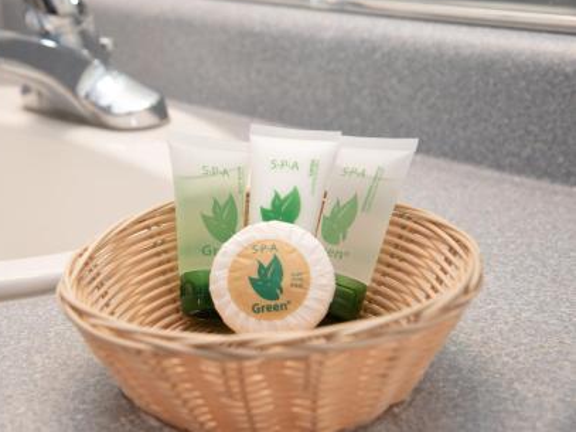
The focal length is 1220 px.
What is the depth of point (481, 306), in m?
0.628
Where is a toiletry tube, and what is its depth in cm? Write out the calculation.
Pixel: (205, 208)
Edge pixels: (196, 315), (212, 139)
Size in pixels = sqrt((212 - 196)**2 + (315 - 139)**2) = 177 px
Physical size ~ 8.5 cm
Depth = focal length * physical size / size in pixels = 1220 * 8.5 / 177 = 58.6 cm
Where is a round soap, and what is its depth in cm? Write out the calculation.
Pixel: (272, 279)
Edge pixels: (210, 282), (334, 276)
Size in pixels = sqrt((334 - 210)**2 + (282 - 276)**2) = 124 px
Physical size ~ 5.5 cm
Depth = focal length * physical size / size in pixels = 1220 * 5.5 / 124 = 54.1 cm
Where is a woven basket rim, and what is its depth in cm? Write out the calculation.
Pixel: (273, 339)
Edge pixels: (61, 305), (473, 296)
Size in pixels = sqrt((473 - 61)**2 + (305 - 296)**2) = 412 px
Physical size ~ 16.6 cm
Depth = focal length * physical size / size in pixels = 1220 * 16.6 / 412 = 49.2 cm
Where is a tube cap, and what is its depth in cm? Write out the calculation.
Pixel: (347, 298)
Edge pixels: (343, 319), (351, 278)
Size in pixels = sqrt((351 - 343)**2 + (319 - 278)**2) = 42 px
Physical size ~ 2.0 cm
Depth = focal length * physical size / size in pixels = 1220 * 2.0 / 42 = 58.1 cm
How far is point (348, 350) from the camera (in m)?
0.477
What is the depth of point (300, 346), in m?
0.472
